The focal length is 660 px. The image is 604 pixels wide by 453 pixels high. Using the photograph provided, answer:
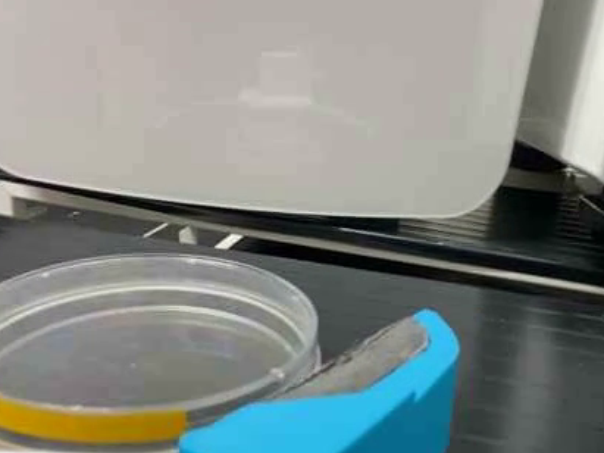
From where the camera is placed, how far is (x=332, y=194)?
1.125 ft

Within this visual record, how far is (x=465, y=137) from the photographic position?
1.055ft

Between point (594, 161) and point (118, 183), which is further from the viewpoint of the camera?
point (118, 183)

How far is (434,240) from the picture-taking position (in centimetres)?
34.2

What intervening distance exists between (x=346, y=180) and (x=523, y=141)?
12.9 cm

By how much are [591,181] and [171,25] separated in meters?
0.219

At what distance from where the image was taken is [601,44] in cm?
30.1

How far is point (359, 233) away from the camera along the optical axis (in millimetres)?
348

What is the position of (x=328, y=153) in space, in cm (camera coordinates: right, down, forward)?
(1.3, -3.7, 33.6)

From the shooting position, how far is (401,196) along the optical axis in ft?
1.106

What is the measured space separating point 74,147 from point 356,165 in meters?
0.150

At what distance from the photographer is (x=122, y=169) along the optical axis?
362 mm

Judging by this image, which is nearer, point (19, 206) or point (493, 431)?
point (493, 431)

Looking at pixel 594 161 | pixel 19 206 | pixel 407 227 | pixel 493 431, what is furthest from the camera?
pixel 19 206

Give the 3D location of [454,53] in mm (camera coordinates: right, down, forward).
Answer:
(71, -80, 309)

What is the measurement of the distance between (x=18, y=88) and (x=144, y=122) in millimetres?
67

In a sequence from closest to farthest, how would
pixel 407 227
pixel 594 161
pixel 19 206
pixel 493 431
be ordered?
pixel 493 431 < pixel 594 161 < pixel 407 227 < pixel 19 206

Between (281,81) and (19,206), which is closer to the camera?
(281,81)

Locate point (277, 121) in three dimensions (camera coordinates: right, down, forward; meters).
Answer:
(-0.012, -0.052, 0.336)

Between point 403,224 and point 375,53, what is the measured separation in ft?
0.308

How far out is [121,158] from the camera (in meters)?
0.360

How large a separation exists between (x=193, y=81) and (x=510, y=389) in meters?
0.219

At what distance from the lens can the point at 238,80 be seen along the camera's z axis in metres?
0.333
